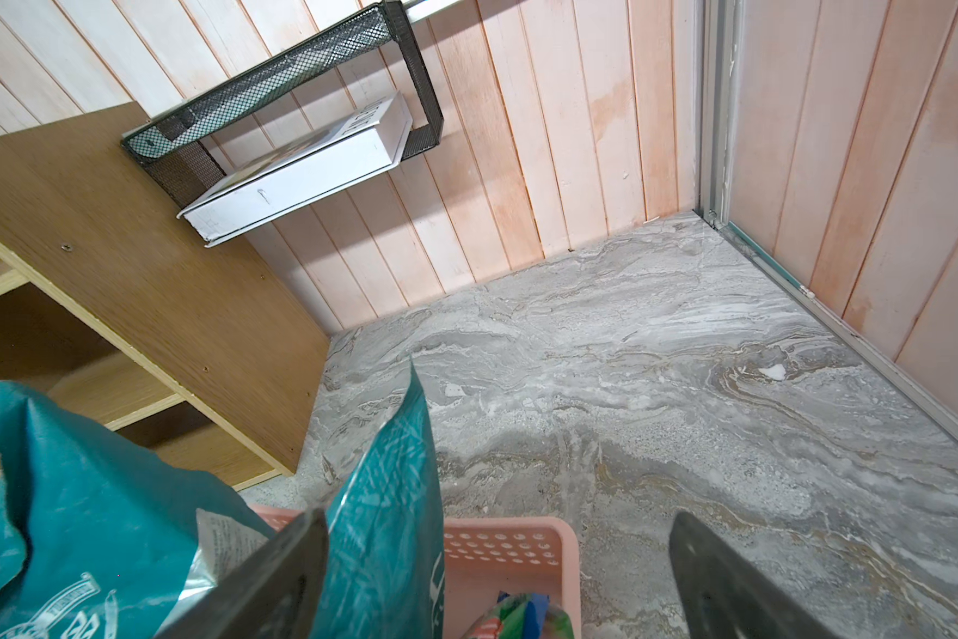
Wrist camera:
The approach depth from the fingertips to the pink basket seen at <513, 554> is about 123 mm.
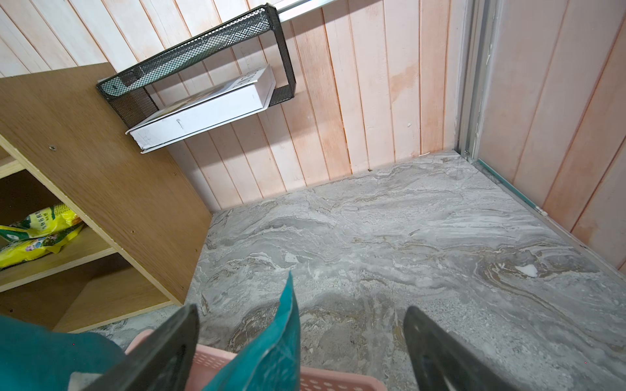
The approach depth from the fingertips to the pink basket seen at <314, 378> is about 57 mm.
